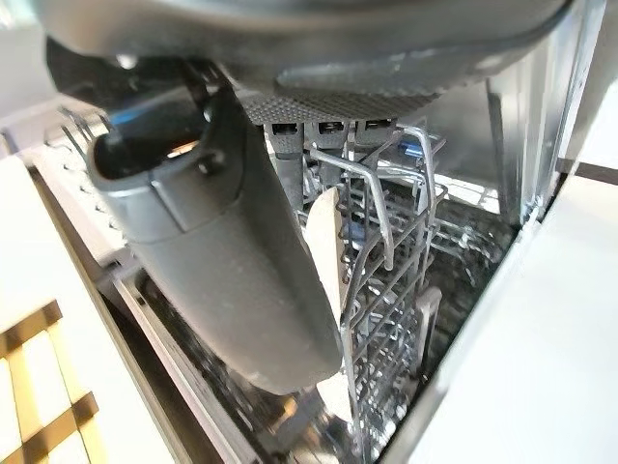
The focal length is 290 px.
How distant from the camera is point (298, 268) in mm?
80

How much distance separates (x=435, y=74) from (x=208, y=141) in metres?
0.048

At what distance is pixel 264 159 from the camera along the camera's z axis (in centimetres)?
6.9

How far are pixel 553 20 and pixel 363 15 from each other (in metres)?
0.039

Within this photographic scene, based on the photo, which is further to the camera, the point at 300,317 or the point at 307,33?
the point at 300,317

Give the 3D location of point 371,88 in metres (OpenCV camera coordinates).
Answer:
(0.013, -0.032, 0.062)

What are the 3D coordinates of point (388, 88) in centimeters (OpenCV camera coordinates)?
(1.7, -3.3, 6.3)

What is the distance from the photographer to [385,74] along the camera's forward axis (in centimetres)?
5.8

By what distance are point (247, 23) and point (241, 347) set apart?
7.9 centimetres

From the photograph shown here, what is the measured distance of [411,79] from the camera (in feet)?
0.201

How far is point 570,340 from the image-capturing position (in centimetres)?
34.8

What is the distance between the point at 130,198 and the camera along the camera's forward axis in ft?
0.183

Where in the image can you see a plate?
[326,247]

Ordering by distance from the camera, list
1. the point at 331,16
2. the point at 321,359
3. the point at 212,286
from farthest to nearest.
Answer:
1. the point at 321,359
2. the point at 212,286
3. the point at 331,16

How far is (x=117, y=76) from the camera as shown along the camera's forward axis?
0.053 m

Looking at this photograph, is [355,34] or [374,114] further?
[374,114]

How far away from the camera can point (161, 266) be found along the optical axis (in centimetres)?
6.6

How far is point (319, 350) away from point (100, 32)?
9.5 centimetres
